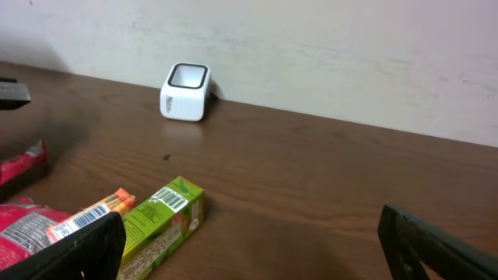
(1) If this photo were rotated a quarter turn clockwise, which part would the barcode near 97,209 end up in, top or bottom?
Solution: top
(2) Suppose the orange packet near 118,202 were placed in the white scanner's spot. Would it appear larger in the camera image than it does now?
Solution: no
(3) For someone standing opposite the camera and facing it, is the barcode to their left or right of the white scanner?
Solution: right
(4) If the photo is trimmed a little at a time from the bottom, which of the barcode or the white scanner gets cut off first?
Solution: the barcode
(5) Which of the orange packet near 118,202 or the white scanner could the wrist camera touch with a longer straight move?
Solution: the white scanner
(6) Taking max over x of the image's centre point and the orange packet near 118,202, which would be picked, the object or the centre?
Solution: the centre
